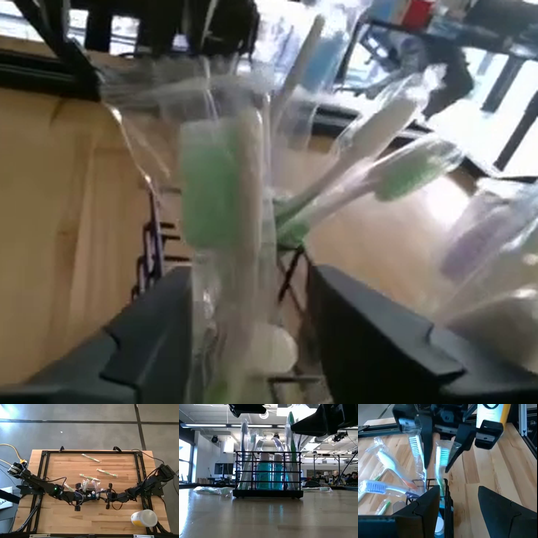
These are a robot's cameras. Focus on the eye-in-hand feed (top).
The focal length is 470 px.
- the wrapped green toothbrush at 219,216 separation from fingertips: 0.7 in.
